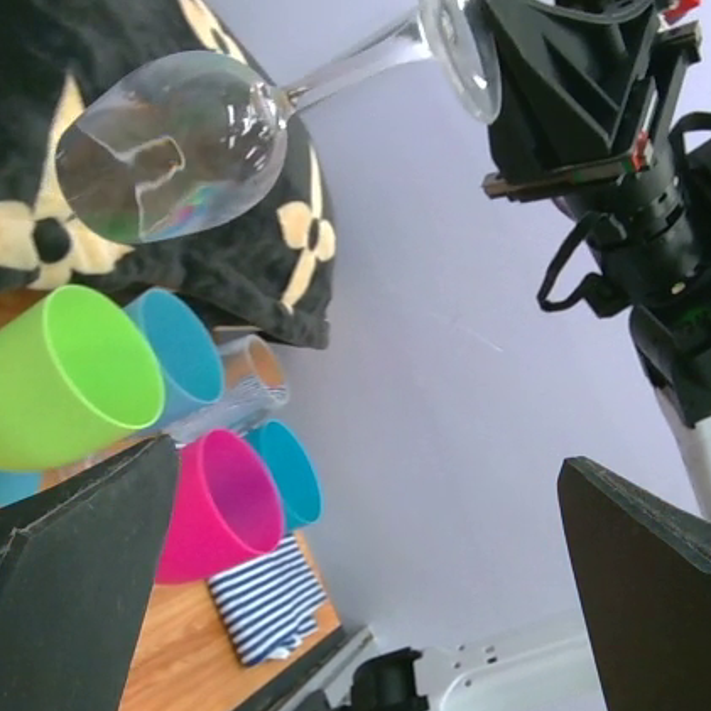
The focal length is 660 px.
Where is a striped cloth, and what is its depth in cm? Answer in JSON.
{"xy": [265, 598], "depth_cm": 66.8}
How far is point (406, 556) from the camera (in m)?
0.90
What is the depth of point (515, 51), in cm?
24.5
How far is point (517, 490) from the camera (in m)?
0.86
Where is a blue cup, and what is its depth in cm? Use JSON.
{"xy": [274, 441], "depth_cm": 50.5}
